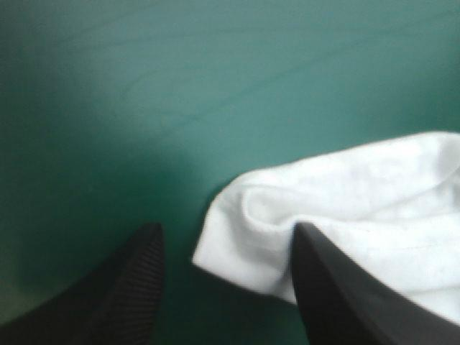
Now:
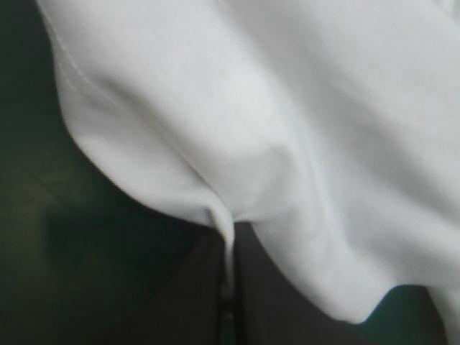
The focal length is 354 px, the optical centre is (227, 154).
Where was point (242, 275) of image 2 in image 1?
on the gripper
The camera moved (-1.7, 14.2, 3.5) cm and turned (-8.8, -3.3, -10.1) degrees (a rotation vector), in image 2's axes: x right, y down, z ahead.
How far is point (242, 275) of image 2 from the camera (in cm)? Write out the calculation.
Same point in image 1: it moves with the camera, so can't triangulate
Depth ≈ 8.4 cm
